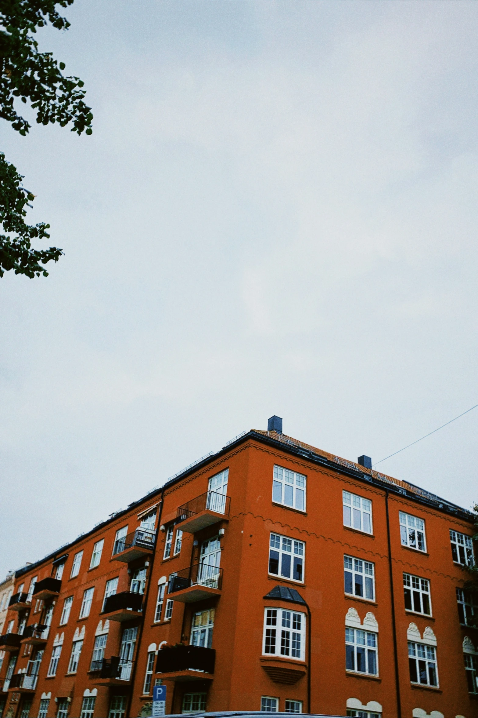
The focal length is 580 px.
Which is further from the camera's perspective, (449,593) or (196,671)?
(449,593)

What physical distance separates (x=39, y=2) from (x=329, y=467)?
2128 cm

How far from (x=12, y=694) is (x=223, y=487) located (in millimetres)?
28433

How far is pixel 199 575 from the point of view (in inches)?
949

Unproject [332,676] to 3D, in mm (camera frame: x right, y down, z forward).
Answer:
(3535, 12002, 21844)

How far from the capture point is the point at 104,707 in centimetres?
2795

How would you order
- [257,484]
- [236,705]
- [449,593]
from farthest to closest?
1. [449,593]
2. [257,484]
3. [236,705]

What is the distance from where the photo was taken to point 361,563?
25531mm

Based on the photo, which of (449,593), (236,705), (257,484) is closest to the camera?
(236,705)

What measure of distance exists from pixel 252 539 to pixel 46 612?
87.2ft

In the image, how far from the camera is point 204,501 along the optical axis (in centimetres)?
2480

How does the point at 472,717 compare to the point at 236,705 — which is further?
the point at 472,717

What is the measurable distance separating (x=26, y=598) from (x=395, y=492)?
107 feet

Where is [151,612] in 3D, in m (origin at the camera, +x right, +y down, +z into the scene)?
(-4.16, 12.01, 27.33)

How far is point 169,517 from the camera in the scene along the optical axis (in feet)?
94.9

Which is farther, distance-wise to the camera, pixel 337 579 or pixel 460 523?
pixel 460 523

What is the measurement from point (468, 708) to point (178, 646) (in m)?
13.8

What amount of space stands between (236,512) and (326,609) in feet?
17.2

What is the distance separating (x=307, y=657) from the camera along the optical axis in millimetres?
21453

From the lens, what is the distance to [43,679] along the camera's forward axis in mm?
36844

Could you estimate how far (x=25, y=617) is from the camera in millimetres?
46688

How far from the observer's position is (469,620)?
27.7 m

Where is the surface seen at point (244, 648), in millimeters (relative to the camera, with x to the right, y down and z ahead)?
(184, 10243, 20453)
